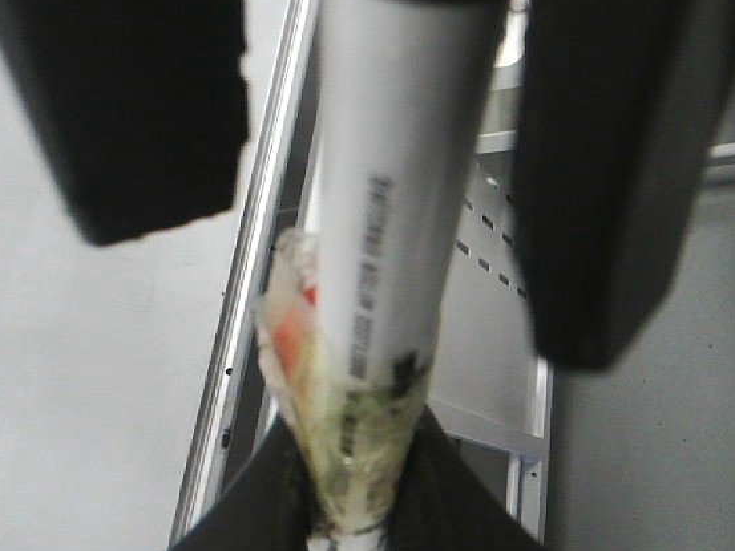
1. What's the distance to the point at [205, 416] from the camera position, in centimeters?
Around 29.2 cm.
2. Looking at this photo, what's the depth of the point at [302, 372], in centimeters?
Around 9.1 cm.
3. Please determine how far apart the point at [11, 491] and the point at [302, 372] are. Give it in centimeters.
Around 18.2 cm.
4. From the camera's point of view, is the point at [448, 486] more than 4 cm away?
Yep.
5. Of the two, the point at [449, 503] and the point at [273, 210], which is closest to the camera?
The point at [449, 503].
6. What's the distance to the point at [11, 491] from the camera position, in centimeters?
Around 22.3 cm.
